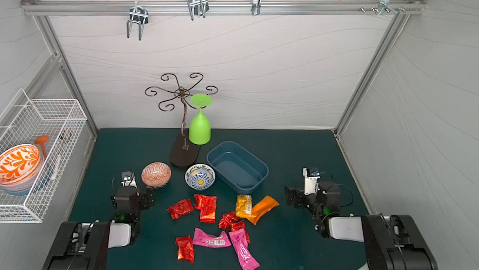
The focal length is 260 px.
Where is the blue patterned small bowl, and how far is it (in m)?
(198, 176), 1.065 m
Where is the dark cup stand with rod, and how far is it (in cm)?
(183, 154), 113.8 cm
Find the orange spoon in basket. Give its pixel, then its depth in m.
(42, 139), 0.757 m
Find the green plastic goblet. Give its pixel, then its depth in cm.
(199, 131), 92.6 cm
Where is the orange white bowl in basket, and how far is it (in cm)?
(13, 170), 65.2 cm
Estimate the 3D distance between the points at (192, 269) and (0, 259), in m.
0.538
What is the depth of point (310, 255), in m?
0.866
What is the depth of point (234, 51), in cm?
97.3
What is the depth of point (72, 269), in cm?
45.3
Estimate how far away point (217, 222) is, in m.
0.929
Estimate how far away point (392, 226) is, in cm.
53.4
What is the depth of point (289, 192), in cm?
89.0
